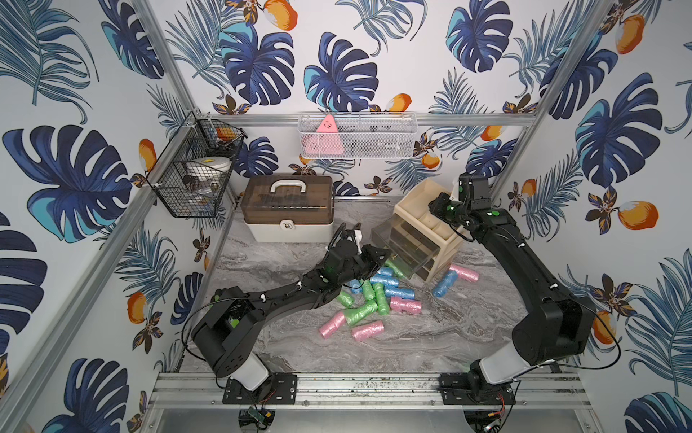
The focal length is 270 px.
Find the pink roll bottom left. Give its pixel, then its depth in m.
(332, 324), 0.860 m
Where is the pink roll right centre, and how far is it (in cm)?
(412, 307), 88.7 cm
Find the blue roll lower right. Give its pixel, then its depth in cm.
(390, 291), 91.8 cm
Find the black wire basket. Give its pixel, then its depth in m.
(187, 181), 0.950 m
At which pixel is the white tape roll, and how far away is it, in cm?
(208, 167), 80.7 cm
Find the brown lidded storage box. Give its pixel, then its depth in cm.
(273, 210), 97.5 cm
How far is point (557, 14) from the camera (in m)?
0.734
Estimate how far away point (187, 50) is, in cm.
79.7
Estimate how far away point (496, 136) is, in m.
1.037
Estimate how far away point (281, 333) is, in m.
0.864
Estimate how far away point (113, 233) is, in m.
0.614
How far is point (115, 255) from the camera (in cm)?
59.2
